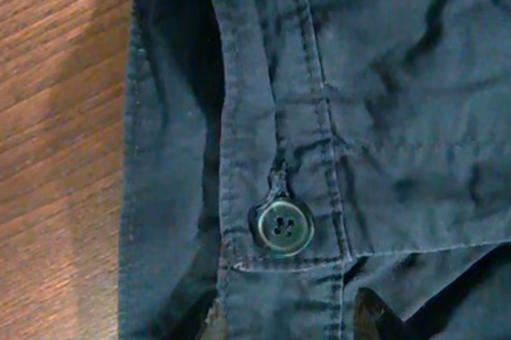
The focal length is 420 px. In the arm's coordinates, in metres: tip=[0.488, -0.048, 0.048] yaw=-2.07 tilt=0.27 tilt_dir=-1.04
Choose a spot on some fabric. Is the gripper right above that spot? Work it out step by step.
Fabric: at (448, 73)
Going straight down, the gripper lands at: (277, 254)
Error right in the image ≈ 0.056 m
Error up in the image ≈ 0.052 m
Image right, in the arm's axes = (cos(yaw), sin(yaw)) = (cos(-2.07), sin(-2.07)) = (-0.479, -0.878)
Image up, in the arm's axes = (-sin(yaw), cos(yaw)) = (0.878, -0.479)
Move = error right × image right + error up × image up = 0.056 × (-0.479, -0.878) + 0.052 × (0.878, -0.479) = (0.019, -0.074) m
Goal = tip + move = (0.488, -0.048) + (0.019, -0.074) = (0.507, -0.122) m
Length of the move = √(0.019² + (-0.074)²) = 0.076 m
Lined up (within 0.02 m)? 0.076 ≥ 0.02, so no
